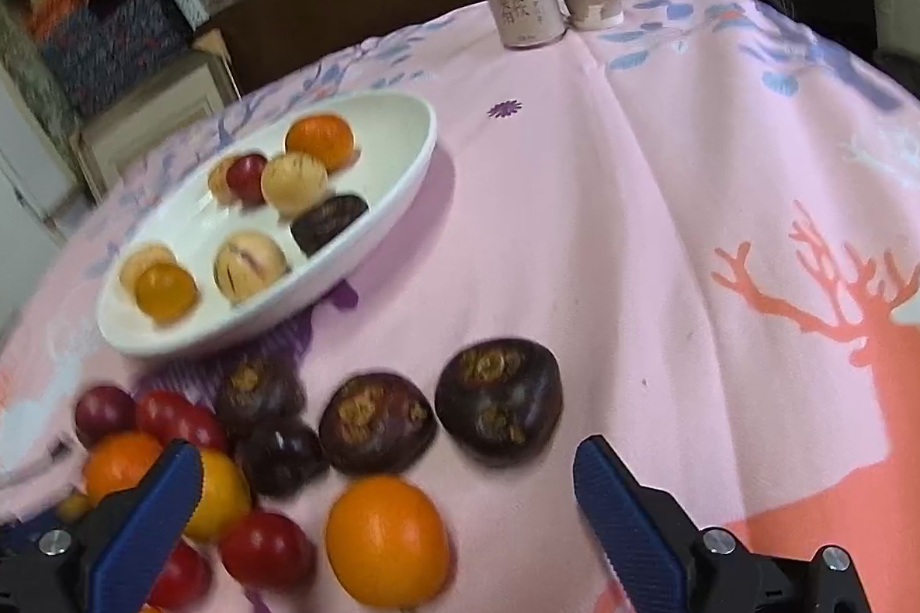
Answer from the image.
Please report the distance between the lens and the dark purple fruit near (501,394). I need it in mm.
142 millimetres
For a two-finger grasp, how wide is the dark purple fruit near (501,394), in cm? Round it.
4 centimetres
